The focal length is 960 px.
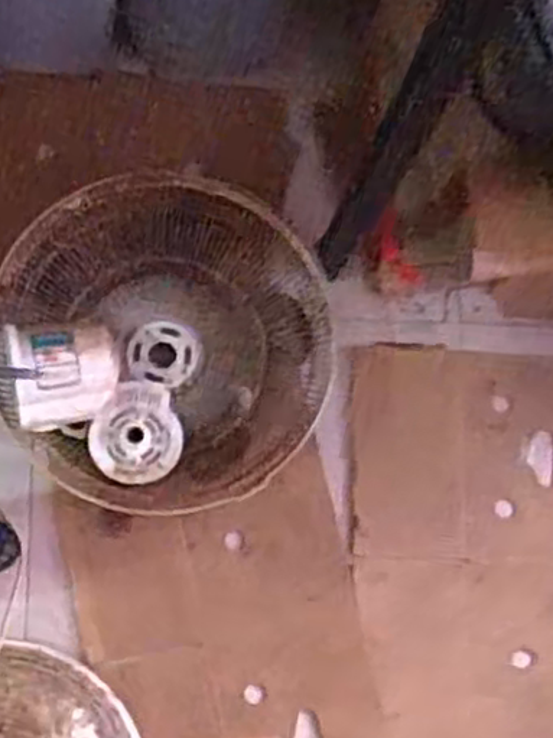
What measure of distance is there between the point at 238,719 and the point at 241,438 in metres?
0.36

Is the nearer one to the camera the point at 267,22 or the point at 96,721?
the point at 96,721

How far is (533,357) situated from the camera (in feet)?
4.47

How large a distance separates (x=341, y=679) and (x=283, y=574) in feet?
0.50

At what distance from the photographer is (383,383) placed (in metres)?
1.34

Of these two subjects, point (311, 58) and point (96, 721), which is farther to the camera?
point (311, 58)

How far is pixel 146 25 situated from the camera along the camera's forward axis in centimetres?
128.3

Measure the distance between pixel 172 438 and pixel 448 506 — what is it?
378mm

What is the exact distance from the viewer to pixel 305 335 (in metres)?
1.27

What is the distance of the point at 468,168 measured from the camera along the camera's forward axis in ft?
4.15

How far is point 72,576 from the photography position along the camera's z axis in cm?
120.9

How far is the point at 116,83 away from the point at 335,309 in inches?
16.82

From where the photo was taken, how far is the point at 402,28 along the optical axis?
1.23 m

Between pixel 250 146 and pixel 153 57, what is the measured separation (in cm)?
17.4

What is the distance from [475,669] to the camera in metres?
1.23

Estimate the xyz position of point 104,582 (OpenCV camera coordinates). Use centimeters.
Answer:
(-22.3, 27.8, 121.2)

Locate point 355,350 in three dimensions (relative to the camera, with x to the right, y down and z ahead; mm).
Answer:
(106, -22, 1355)

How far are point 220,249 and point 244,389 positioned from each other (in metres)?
0.19

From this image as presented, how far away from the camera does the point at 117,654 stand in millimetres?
1183

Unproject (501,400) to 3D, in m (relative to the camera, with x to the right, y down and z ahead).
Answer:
(0.297, 0.047, 1.333)
